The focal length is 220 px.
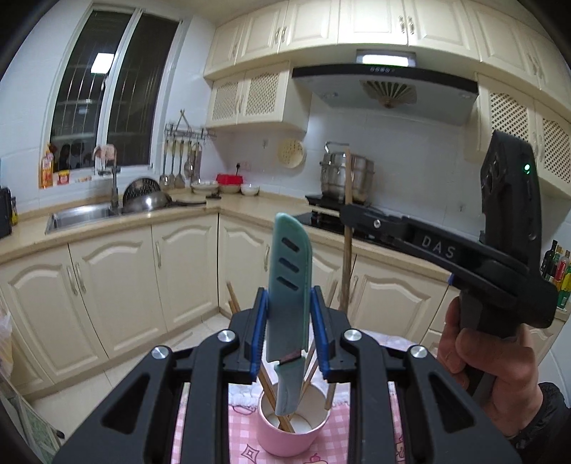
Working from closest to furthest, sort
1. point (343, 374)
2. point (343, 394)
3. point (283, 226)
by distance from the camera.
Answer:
point (343, 374) < point (283, 226) < point (343, 394)

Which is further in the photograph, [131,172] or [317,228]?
[131,172]

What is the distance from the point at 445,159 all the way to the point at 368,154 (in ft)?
1.664

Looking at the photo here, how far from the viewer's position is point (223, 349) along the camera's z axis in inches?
2.81

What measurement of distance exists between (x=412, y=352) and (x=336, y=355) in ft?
0.098

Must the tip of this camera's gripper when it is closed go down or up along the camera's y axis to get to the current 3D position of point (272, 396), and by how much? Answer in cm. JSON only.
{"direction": "down", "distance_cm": 14.5}

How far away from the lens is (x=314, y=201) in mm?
1062

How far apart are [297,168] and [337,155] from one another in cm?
56.7

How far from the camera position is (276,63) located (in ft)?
3.610

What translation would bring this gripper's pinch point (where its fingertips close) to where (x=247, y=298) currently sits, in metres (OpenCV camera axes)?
(-0.241, 0.322, 1.143)

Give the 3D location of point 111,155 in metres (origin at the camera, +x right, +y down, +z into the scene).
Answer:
(-0.997, -0.470, 0.875)

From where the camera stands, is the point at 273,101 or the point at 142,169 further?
the point at 142,169

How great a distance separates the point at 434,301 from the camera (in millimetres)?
707

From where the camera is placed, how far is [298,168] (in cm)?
154.9

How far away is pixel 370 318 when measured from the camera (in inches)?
34.28

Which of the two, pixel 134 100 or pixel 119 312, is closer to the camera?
pixel 119 312

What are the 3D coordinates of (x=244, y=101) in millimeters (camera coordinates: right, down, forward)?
(-297, -958, 1298)

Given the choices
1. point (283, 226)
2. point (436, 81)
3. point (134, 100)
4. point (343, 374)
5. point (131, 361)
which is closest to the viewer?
point (343, 374)

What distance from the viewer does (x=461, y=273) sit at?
3.21 inches

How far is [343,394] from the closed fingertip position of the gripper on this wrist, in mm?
304

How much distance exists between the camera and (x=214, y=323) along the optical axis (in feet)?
4.556

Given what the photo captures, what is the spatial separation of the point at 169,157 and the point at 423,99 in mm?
1686

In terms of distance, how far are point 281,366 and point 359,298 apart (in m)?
0.851

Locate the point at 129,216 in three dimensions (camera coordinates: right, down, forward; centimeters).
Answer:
(-73.3, -10.3, 82.1)

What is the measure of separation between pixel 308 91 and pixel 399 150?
0.747 m

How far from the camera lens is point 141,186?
1062 mm

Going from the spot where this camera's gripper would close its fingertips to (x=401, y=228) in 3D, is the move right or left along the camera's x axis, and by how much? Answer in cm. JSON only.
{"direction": "right", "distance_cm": 6.8}
